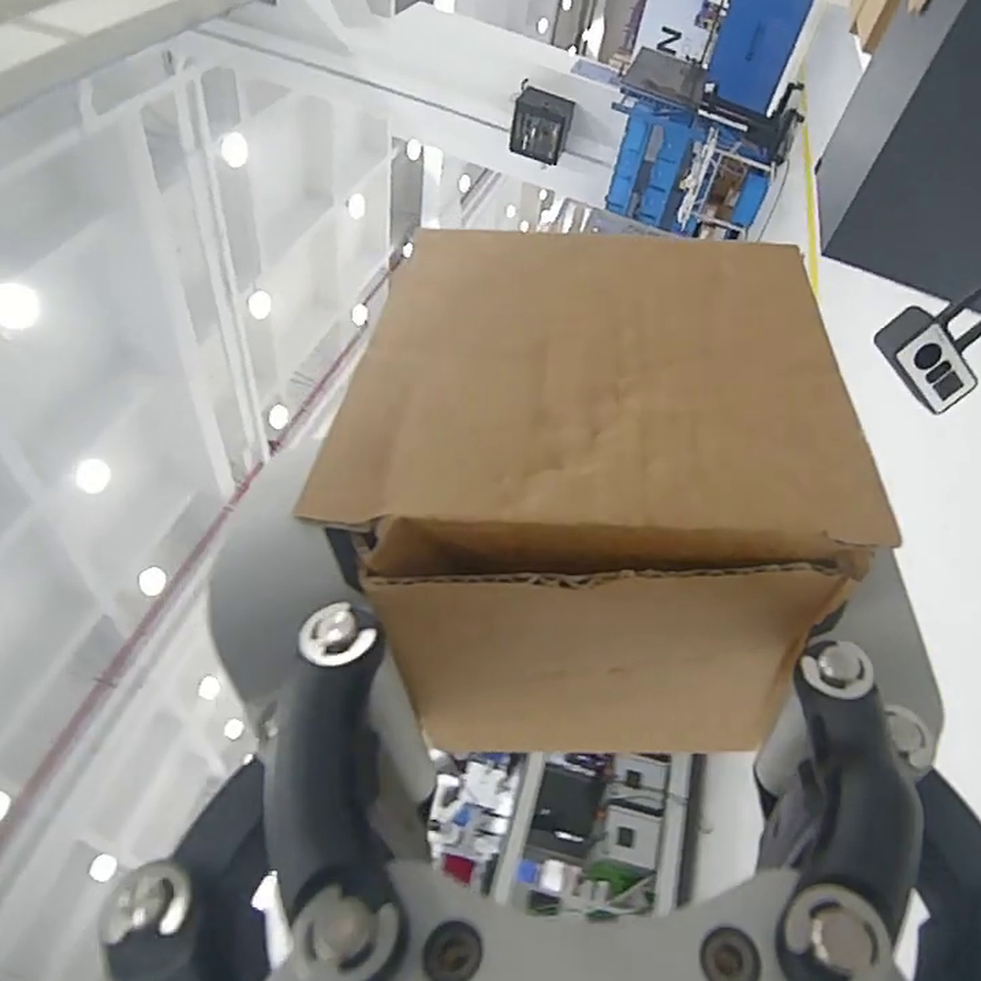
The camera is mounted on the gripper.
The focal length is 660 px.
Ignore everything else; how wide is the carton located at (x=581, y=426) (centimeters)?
8.6 cm
